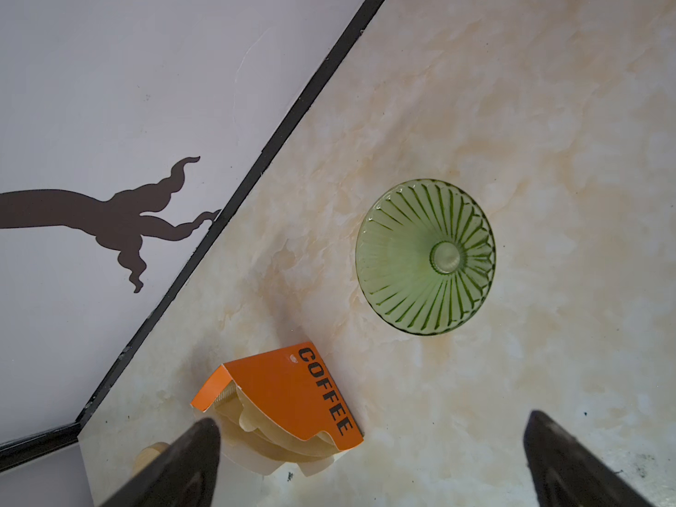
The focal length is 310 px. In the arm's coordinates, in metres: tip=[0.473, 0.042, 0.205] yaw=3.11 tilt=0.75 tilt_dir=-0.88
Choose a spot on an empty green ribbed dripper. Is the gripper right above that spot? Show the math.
Empty green ribbed dripper: pixel (424, 256)
Spot straight below the gripper: (488, 332)
Error right in the image ≈ -0.038 m
Error up in the image ≈ 0.058 m
Image right, in the arm's axes = (cos(yaw), sin(yaw)) = (cos(3.11), sin(3.11)) = (-1.000, 0.032)
Image up, in the arm's axes = (-sin(yaw), cos(yaw)) = (-0.032, -1.000)
Move = error right × image right + error up × image up = -0.038 × (-1.000, 0.032) + 0.058 × (-0.032, -1.000) = (0.036, -0.059) m
New position = tip + move = (0.473, 0.042) + (0.036, -0.059) = (0.509, -0.017) m
Length of the move = √(0.036² + (-0.059)²) = 0.069 m
Lined up (within 0.02 m)? 0.069 ≥ 0.02, so no
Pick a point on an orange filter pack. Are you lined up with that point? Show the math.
Orange filter pack: pixel (290, 398)
Spot straight below the gripper: (488, 332)
Error right in the image ≈ -0.152 m
Error up in the image ≈ -0.055 m
Image right, in the arm's axes = (cos(yaw), sin(yaw)) = (cos(3.11), sin(3.11)) = (-1.000, 0.032)
Image up, in the arm's axes = (-sin(yaw), cos(yaw)) = (-0.032, -1.000)
Move = error right × image right + error up × image up = -0.152 × (-1.000, 0.032) + (-0.055) × (-0.032, -1.000) = (0.154, 0.050) m
New position = tip + move = (0.473, 0.042) + (0.154, 0.050) = (0.627, 0.092) m
Length of the move = √(0.154² + 0.050²) = 0.162 m
Lined up (within 0.02 m)? 0.162 ≥ 0.02, so no
